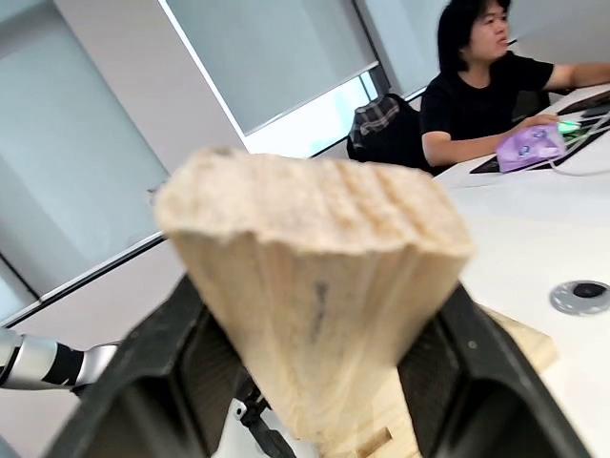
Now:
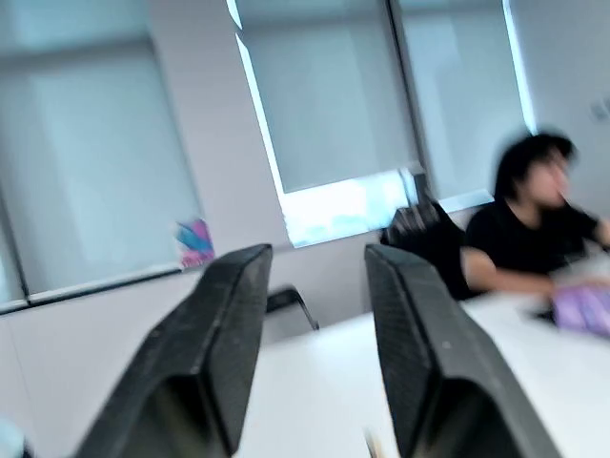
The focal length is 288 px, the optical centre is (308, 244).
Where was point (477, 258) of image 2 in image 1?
[434, 136]
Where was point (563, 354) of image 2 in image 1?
[504, 192]
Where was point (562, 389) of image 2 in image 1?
[498, 218]
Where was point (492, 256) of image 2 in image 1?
[448, 130]
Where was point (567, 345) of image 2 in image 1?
[509, 185]
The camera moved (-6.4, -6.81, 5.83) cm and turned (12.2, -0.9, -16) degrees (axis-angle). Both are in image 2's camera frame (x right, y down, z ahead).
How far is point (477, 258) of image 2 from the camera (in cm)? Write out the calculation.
Match in image 1: (434, 136)
Lens distortion: small
Corrected for the turn = (434, 136) rotated by (-12.2, 0.9, 16) degrees = (450, 238)
Shift in x = 450 − 477 = -27 px
Pixels from centre = 450 − 308 = 142 px
Depth = (focal length × move right − pixels from centre × move ahead) / shift = (288 × (-6.4) − 142 × 5.83) / (-27) = (-1843.2 − 827.86) / (-27) = -2671.06 / (-27) = 98.9 cm
